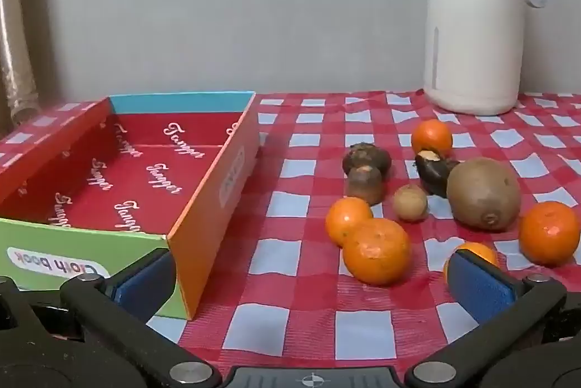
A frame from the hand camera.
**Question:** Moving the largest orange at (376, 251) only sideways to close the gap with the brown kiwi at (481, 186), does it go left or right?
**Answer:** Right.

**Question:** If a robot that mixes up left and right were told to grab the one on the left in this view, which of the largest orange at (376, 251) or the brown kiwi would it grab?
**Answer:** The brown kiwi.

